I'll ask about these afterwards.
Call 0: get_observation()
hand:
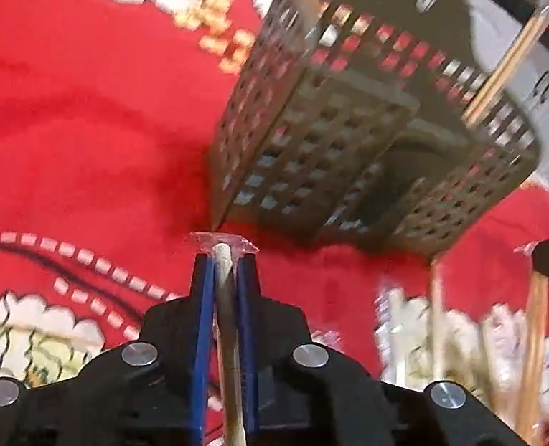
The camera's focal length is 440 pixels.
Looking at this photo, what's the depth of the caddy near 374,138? 20.7 centimeters or so.
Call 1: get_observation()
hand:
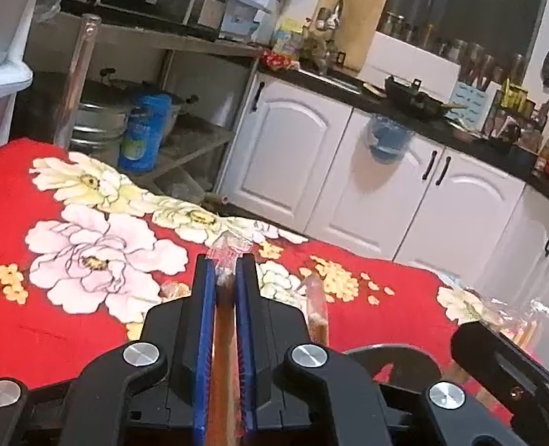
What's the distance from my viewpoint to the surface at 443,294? 62.4 centimeters or so.
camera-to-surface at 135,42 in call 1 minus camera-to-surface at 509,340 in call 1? It's 58.0 centimeters deeper.
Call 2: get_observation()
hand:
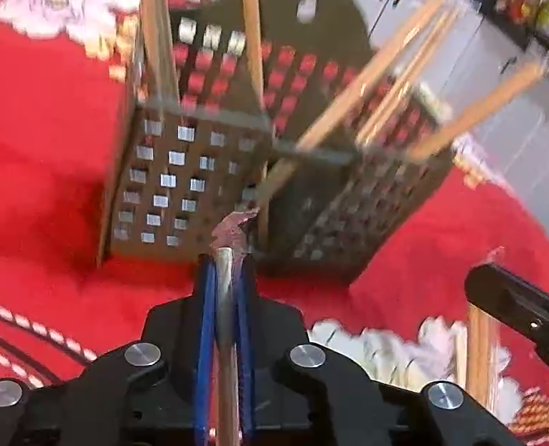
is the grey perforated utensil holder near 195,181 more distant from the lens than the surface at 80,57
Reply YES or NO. NO
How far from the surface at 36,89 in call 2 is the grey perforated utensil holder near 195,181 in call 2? ~18.4 centimeters
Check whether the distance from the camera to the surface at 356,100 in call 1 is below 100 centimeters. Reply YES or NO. NO
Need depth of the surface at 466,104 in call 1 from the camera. Close to 207.5 centimeters.
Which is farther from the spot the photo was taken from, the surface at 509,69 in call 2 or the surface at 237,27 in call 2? Looks like the surface at 509,69 in call 2.
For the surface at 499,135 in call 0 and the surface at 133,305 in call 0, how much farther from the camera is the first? It's 8.2 centimeters farther away.
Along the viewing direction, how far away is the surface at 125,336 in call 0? 17.3 centimeters or so.
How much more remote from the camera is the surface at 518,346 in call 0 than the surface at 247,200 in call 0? About 6.1 centimeters further away.
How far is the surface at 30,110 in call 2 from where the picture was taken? Roughly 27.3 centimeters.
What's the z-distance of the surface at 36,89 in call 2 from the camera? About 29.0 centimeters from the camera.
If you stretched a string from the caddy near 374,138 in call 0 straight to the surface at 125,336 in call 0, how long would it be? 14.5 centimeters or so.
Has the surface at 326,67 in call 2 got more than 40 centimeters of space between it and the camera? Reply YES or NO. NO
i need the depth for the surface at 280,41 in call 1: Depth: 209.7 centimeters.
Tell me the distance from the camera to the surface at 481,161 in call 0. 23.3 centimeters from the camera.
